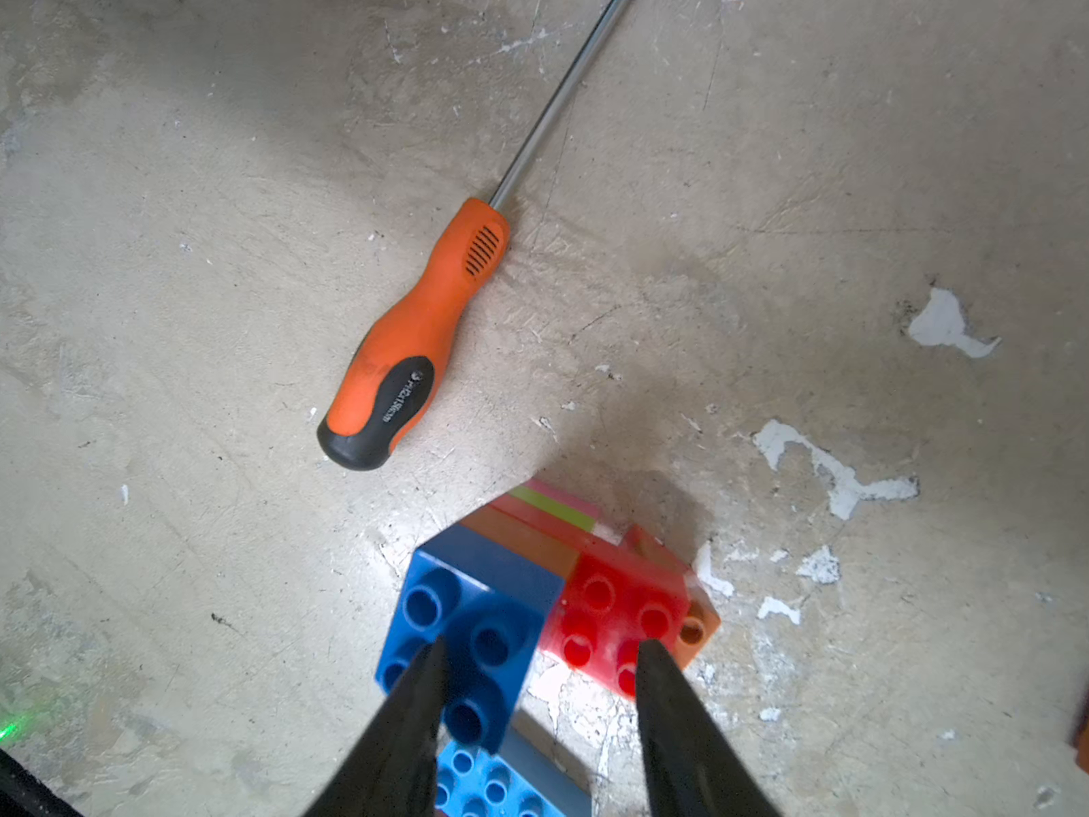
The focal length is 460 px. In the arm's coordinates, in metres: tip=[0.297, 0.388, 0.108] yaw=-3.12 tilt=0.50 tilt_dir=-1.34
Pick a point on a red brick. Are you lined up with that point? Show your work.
Red brick: pixel (617, 614)
Where the gripper would land: (541, 668)
Gap right in the picture ~ 0.018 m
Gap up in the picture ~ -0.003 m
Picture right, in the arm's axes = (cos(yaw), sin(yaw)) = (cos(-3.12), sin(-3.12)) = (-1.000, -0.022)
Picture up, in the arm's axes = (-sin(yaw), cos(yaw)) = (0.022, -1.000)
Move = gap right * picture right + gap up * picture up = 0.018 * (-1.000, -0.022) + (-0.003) * (0.022, -1.000) = (-0.018, 0.003) m
Target = tip + move = (0.297, 0.388) + (-0.018, 0.003) = (0.279, 0.391) m
Length of the move = sqrt((-0.018)**2 + 0.003**2) = 0.018 m
Lined up (within 0.02 m)? 0.018 < 0.02, so yes
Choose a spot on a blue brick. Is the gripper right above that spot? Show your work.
Blue brick: pixel (474, 614)
Where the gripper would land: (541, 668)
Gap right in the picture ~ -0.014 m
Gap up in the picture ~ 0.010 m
Picture right, in the arm's axes = (cos(yaw), sin(yaw)) = (cos(-3.12), sin(-3.12)) = (-1.000, -0.022)
Picture up, in the arm's axes = (-sin(yaw), cos(yaw)) = (0.022, -1.000)
Move = gap right * picture right + gap up * picture up = -0.014 * (-1.000, -0.022) + 0.010 * (0.022, -1.000) = (0.014, -0.010) m
Target = tip + move = (0.297, 0.388) + (0.014, -0.010) = (0.311, 0.378) m
Length of the move = sqrt(0.014**2 + (-0.010)**2) = 0.017 m
Lined up (within 0.02 m)? 0.017 < 0.02, so yes
